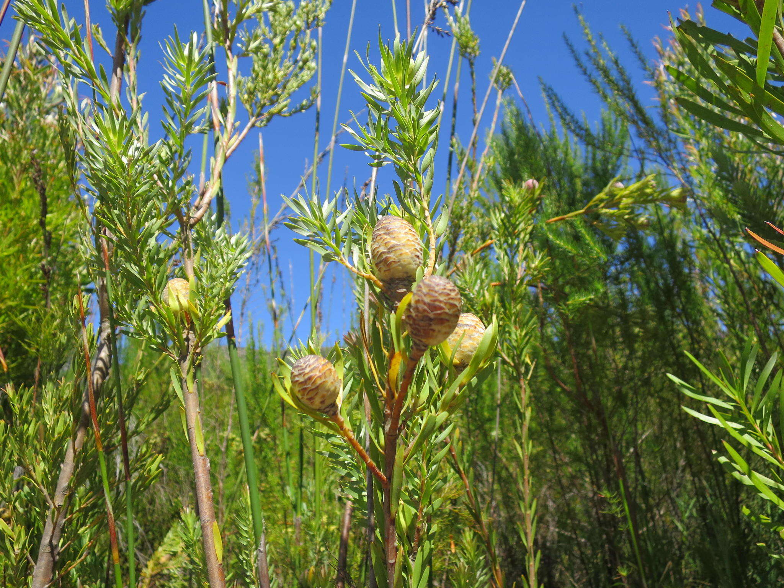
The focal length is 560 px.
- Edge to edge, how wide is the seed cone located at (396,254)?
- 2 centimeters
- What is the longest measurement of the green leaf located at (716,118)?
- 5 centimeters
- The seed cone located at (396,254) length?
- 4 centimeters
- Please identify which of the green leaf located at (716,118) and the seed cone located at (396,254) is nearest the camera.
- The seed cone
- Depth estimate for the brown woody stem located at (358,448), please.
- 25 centimeters
